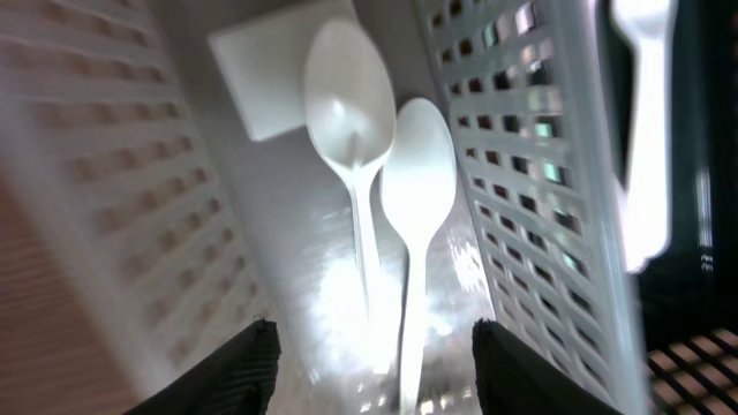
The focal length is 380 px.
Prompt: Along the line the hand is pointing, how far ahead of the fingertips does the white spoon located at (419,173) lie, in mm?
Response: 91 millimetres

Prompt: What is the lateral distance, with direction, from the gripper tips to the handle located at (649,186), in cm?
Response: Right 13.7 centimetres

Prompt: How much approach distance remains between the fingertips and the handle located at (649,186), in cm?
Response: 9.9 centimetres

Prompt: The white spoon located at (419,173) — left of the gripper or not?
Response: No

